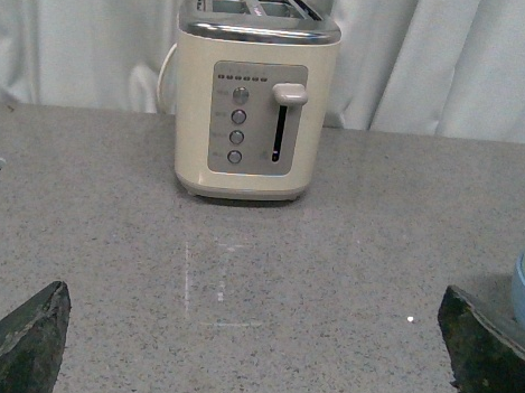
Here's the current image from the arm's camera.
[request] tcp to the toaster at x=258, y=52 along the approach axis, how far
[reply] 0.332 m.
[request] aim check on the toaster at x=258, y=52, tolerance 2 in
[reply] Yes.
